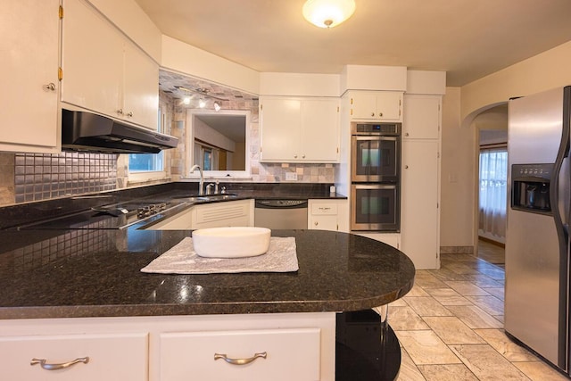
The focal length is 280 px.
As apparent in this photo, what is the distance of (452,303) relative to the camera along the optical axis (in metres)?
2.63

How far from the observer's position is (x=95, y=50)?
167 centimetres

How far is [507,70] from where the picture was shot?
3.28 metres

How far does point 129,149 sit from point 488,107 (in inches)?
163

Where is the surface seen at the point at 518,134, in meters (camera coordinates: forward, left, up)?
(1.99, -1.64, 0.40)

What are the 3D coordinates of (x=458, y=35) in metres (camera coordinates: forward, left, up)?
(2.54, -1.55, 1.39)

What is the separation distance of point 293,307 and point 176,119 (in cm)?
372

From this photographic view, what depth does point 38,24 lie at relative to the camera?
1267 millimetres

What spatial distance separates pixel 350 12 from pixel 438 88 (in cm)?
229

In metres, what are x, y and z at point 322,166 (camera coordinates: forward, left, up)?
(3.96, -0.52, 0.34)

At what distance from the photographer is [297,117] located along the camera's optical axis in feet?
11.9

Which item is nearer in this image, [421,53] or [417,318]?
[417,318]

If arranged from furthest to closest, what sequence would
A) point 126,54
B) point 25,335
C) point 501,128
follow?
point 501,128, point 126,54, point 25,335

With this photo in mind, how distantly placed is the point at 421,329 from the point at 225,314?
6.88 ft

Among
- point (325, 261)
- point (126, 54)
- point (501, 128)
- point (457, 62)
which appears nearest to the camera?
point (325, 261)

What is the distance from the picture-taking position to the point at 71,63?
1.48m

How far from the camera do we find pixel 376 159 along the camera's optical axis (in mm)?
3324

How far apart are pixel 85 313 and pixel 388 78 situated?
11.5 ft

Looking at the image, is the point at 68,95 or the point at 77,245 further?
the point at 68,95

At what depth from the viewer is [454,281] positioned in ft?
10.4

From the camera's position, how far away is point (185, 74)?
2793mm

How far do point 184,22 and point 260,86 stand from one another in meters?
1.29

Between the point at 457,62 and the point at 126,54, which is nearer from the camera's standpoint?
the point at 126,54
